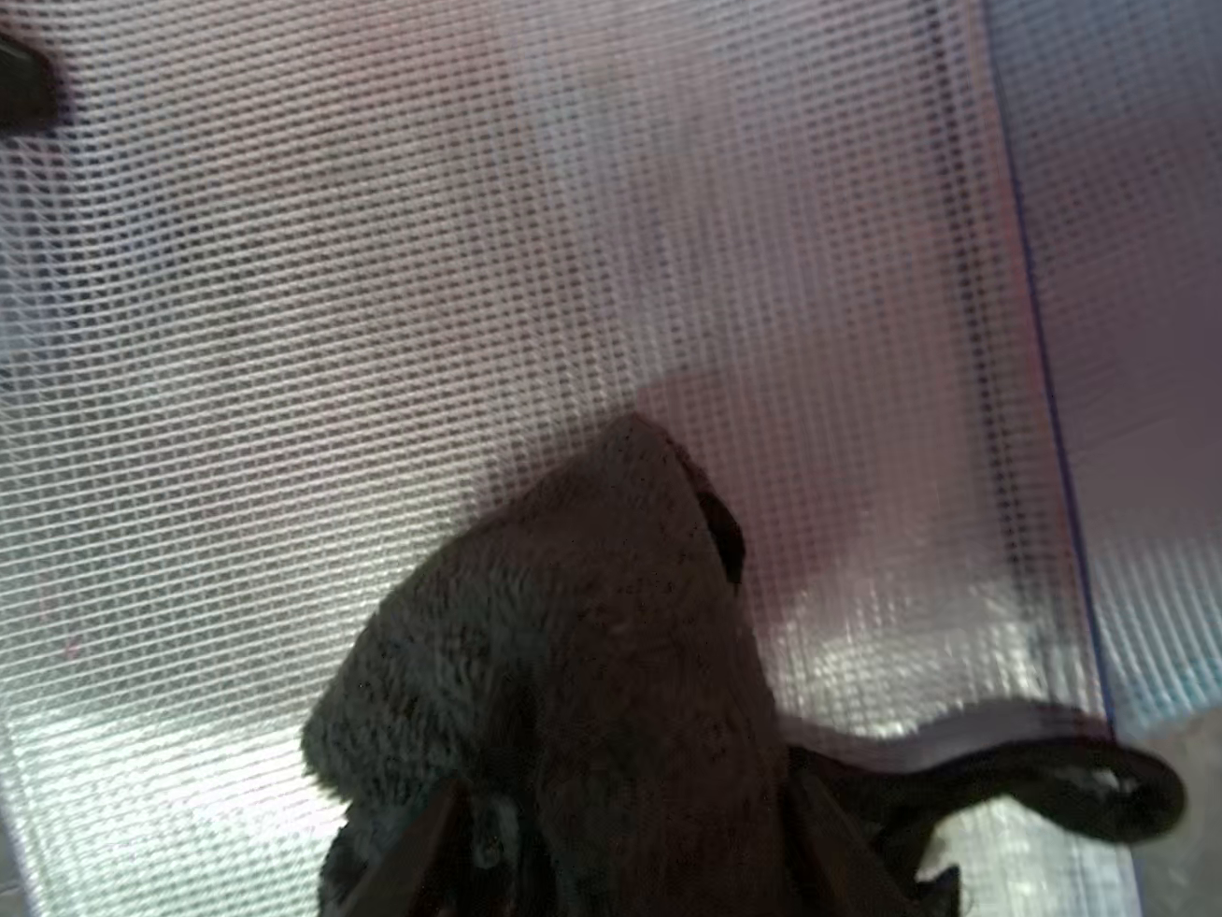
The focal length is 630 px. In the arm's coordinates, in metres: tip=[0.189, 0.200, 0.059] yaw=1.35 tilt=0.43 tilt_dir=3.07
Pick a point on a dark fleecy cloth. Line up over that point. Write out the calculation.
Dark fleecy cloth: at (497, 659)
Spot straight below the gripper: (646, 692)
Gap right in the picture ≈ -0.020 m
Gap up in the picture ≈ 0.022 m
Picture right, in the arm's axes = (cos(yaw), sin(yaw)) = (cos(1.35), sin(1.35)) = (0.219, 0.976)
Picture up, in the arm's axes = (-sin(yaw), cos(yaw)) = (-0.976, 0.219)
Move = gap right × picture right + gap up × picture up = -0.020 × (0.219, 0.976) + 0.022 × (-0.976, 0.219) = (-0.026, -0.015) m
New position = tip + move = (0.189, 0.200) + (-0.026, -0.015) = (0.163, 0.185) m
Length of the move = √((-0.026)² + (-0.015)²) = 0.030 m
Lined up before the move (within 0.02 m)? 0.030 ≥ 0.02, so no
